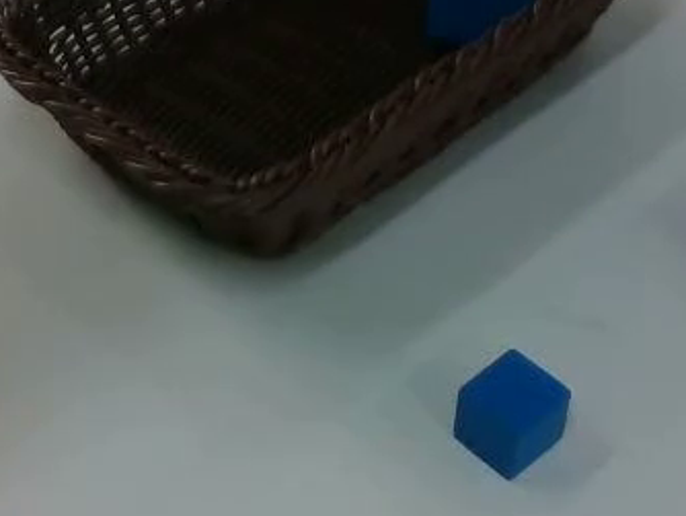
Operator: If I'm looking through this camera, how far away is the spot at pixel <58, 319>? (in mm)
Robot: It's 528 mm away.
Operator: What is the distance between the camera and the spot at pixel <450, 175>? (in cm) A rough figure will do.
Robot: Estimated at 60 cm.
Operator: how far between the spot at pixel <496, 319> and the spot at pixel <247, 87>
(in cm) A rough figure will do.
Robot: Looks like 18 cm.
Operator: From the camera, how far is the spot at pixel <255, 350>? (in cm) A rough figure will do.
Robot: The spot at pixel <255, 350> sits about 52 cm away.
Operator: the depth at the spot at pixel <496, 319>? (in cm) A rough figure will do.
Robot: Somewhere near 53 cm.
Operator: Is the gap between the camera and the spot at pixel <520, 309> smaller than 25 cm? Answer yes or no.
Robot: No.
